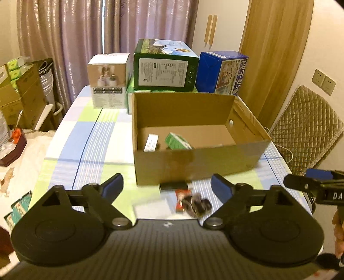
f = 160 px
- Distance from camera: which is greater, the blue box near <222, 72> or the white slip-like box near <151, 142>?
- The blue box is the more distant one.
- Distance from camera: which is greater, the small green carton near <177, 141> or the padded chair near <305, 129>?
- The padded chair is the more distant one.
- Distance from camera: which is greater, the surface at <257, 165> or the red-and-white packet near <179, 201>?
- The surface at <257, 165> is the more distant one.
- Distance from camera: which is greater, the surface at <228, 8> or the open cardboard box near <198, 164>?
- The surface at <228, 8> is the more distant one.
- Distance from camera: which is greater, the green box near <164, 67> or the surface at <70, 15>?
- The surface at <70, 15> is the more distant one.
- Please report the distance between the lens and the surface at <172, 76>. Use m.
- Maybe 0.485 m.
